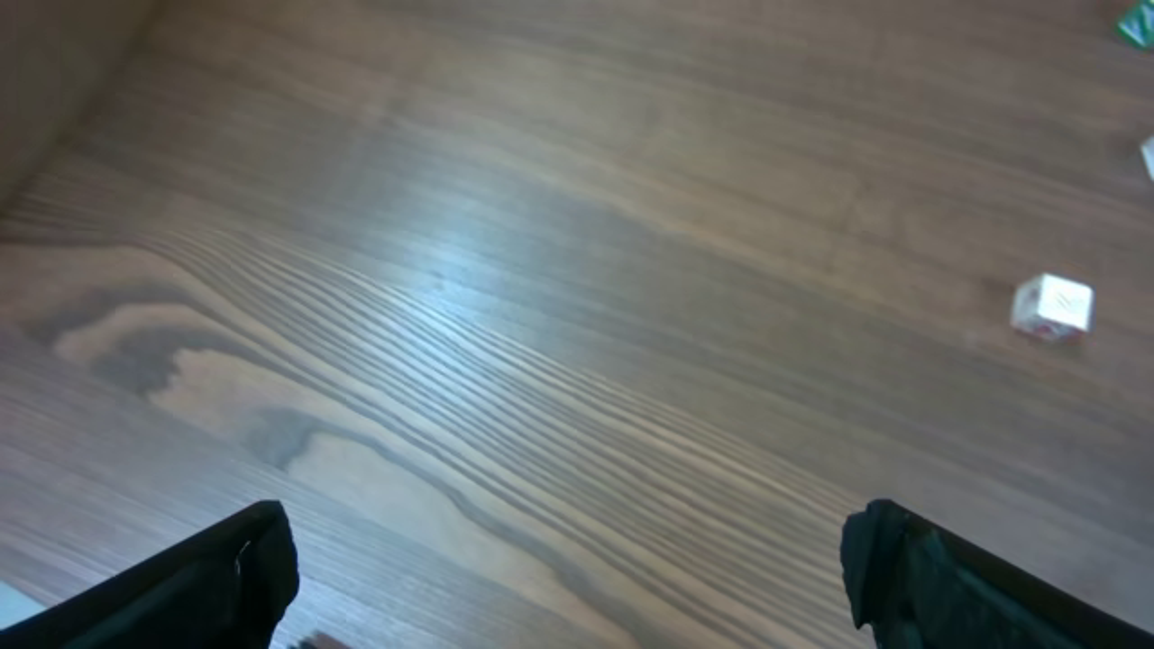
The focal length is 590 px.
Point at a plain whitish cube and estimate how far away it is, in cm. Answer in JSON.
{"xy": [1052, 300], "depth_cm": 37.5}
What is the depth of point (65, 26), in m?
0.486
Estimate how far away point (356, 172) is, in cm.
47.5
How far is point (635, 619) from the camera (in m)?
0.366
